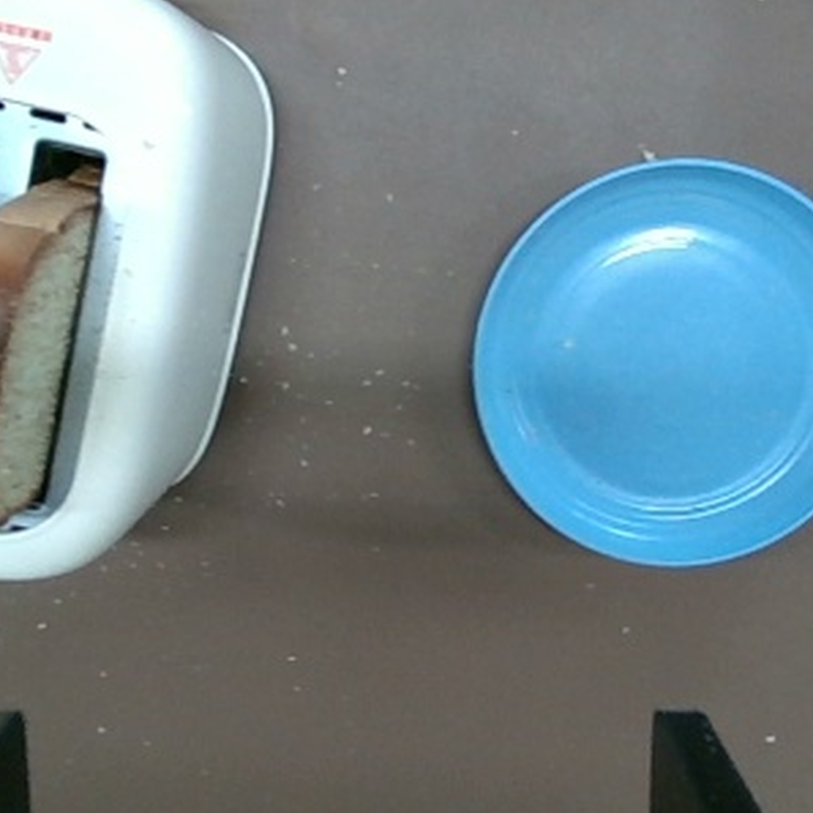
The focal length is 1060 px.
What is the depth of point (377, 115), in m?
0.514
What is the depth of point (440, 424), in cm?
53.3
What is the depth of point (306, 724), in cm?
55.3
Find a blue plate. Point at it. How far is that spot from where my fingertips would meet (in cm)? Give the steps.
Where the fingertips would meet: pixel (344, 734), depth ≈ 16.4 cm
Blue plate: pixel (683, 328), depth ≈ 51.9 cm
Forward = object depth - fingertip depth = 51.9 - 16.4 = 35.5 cm
Right of the fingertips ≈ 14.4 cm
Down from the fingertips ≈ -6.5 cm
Straight-line distance = √(forward² + right² + down²) = √(35.5² + 14.4² + (-6.5)²) = 38.9 cm
